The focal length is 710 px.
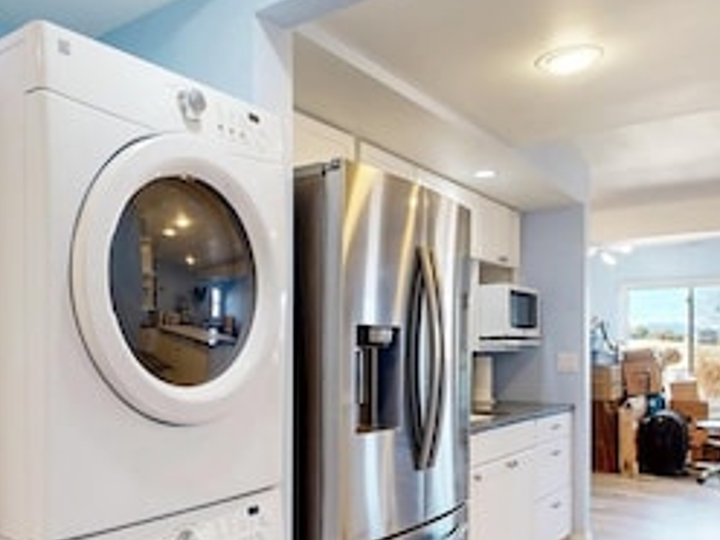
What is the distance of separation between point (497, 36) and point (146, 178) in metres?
1.61

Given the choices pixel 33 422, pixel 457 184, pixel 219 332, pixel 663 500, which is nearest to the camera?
pixel 33 422

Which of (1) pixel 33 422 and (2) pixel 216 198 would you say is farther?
(2) pixel 216 198

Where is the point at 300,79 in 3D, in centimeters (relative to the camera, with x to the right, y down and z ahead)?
(-24, -65, 254)

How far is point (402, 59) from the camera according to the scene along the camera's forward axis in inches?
103

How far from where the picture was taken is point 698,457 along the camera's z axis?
24.6 ft

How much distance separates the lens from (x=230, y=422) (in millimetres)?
1417

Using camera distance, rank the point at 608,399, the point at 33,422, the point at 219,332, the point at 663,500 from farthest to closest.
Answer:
the point at 608,399 > the point at 663,500 > the point at 219,332 > the point at 33,422

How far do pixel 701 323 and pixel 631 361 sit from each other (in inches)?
43.0

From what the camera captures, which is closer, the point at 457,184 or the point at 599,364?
the point at 457,184

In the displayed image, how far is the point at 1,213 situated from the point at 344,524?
1.24 metres

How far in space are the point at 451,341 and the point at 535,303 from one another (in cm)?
227

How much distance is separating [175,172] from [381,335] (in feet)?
3.07

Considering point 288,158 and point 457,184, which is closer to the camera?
point 288,158

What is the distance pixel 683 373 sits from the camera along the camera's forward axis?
27.1ft

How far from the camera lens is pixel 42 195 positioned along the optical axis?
110 cm

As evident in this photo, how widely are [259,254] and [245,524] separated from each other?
58 cm

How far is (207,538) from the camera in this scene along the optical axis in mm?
1335

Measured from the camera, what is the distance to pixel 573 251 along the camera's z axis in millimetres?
4736

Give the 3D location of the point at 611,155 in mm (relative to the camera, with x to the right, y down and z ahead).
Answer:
(1362, -618, 4478)

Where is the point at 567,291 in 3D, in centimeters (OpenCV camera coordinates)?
(122, 17, 470)

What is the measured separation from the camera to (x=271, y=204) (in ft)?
5.09

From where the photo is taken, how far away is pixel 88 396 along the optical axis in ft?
3.69
